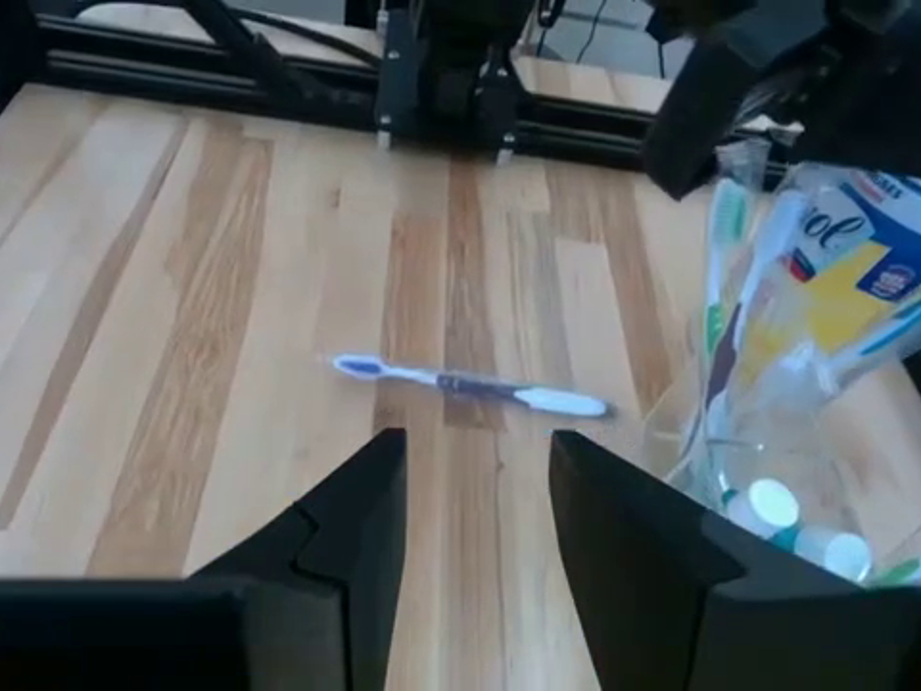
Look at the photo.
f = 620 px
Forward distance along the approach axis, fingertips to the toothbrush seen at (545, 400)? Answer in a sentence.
The forward distance from the fingertips along the gripper's pointing direction to the toothbrush seen at (545, 400) is 10.7 in.
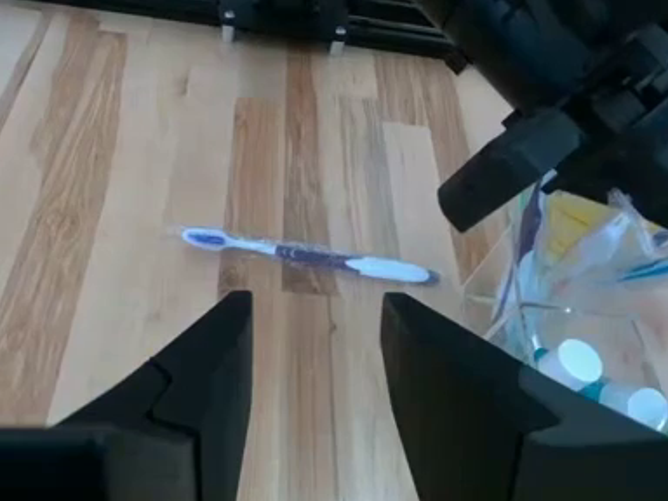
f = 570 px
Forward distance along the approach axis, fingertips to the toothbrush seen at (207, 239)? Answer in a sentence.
The forward distance from the fingertips along the gripper's pointing direction to the toothbrush seen at (207, 239) is 10.6 in.
